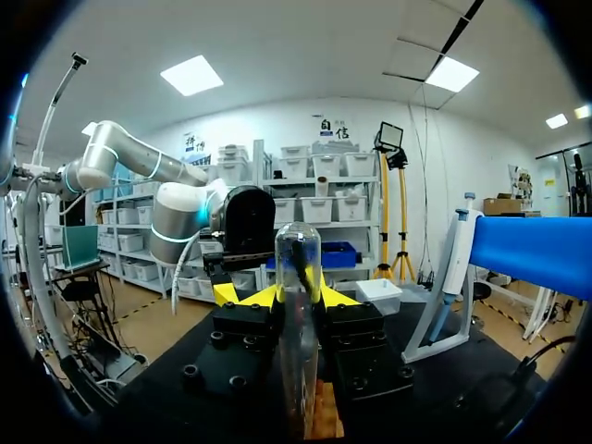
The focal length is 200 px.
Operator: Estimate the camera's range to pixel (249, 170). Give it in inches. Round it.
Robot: 86 inches
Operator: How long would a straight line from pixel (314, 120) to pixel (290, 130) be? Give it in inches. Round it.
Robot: 13 inches
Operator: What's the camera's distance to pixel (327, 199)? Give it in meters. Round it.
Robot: 1.68 meters
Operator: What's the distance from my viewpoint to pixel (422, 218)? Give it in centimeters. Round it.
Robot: 218 centimeters
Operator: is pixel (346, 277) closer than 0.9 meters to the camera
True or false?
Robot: false
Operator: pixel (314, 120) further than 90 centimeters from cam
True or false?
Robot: true
